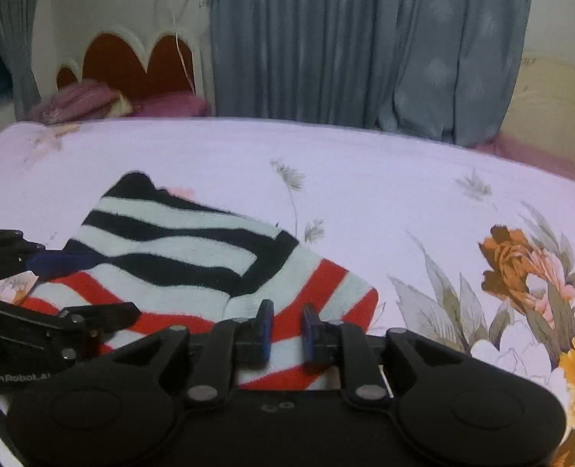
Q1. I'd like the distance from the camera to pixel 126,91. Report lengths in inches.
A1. 56.3 in.

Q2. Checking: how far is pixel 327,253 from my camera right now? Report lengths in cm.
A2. 21.2 cm.

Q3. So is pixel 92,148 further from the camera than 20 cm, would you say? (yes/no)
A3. Yes.

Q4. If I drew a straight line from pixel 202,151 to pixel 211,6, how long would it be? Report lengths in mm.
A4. 1290 mm.

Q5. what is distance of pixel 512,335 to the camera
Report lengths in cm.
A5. 14.9 cm.

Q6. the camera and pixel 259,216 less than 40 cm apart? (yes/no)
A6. Yes.

